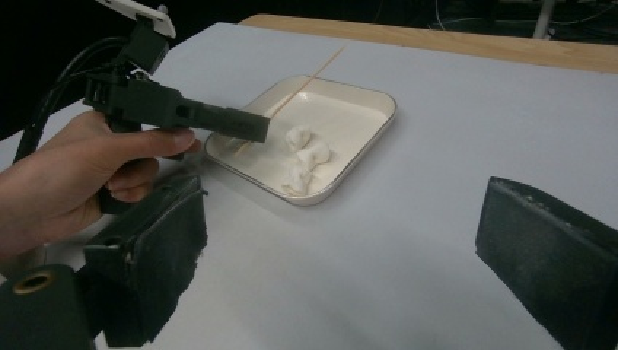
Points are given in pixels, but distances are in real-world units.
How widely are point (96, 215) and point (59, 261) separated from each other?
0.06m

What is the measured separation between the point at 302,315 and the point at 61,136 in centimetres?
21.5

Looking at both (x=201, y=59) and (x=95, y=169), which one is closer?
(x=95, y=169)

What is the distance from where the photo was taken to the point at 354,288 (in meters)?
0.20

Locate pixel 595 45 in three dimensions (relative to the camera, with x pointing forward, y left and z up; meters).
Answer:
(0.347, -0.318, 0.144)

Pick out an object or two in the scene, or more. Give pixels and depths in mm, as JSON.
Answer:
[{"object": "tray", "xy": [350, 121], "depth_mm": 315}, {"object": "lumps", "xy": [309, 153], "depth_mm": 287}]

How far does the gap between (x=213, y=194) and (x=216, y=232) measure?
0.04 m

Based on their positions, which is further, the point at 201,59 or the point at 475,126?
the point at 201,59

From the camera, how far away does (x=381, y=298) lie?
19.3cm

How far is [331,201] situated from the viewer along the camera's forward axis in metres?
0.25

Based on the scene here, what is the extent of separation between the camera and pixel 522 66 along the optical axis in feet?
1.06

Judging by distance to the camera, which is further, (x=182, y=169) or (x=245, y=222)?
(x=182, y=169)

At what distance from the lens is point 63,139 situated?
0.753 ft

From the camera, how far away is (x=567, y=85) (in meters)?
0.29

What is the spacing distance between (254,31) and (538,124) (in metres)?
0.45

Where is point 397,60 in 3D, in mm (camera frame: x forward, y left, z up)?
(382, -108, 140)

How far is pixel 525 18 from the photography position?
1.52 m

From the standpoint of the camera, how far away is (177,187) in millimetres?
80
